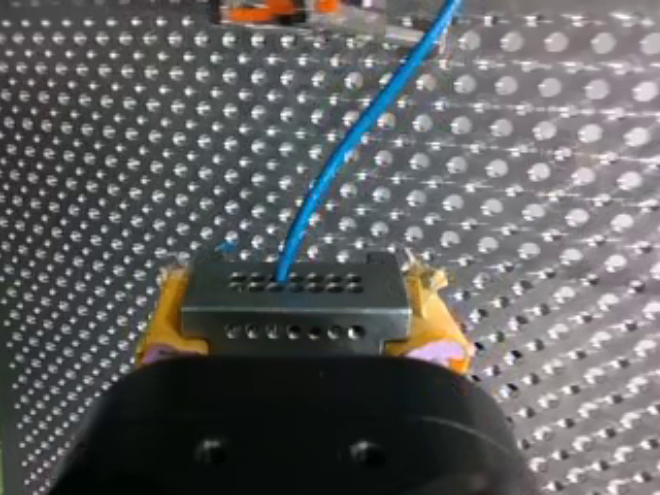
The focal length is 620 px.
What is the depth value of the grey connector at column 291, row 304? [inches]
Approx. 4.5 inches.
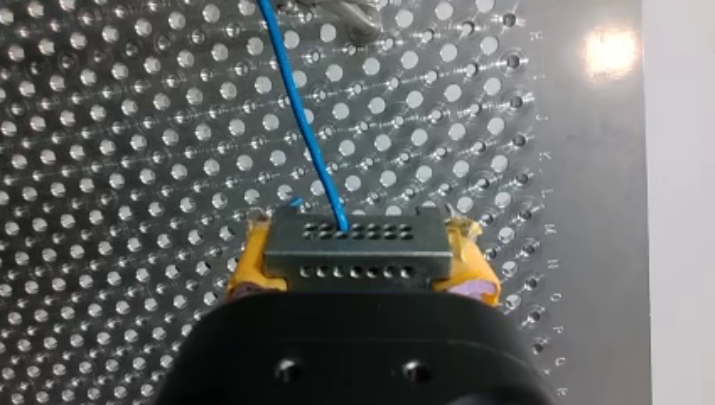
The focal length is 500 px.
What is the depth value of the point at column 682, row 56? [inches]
Approx. 10.0 inches.
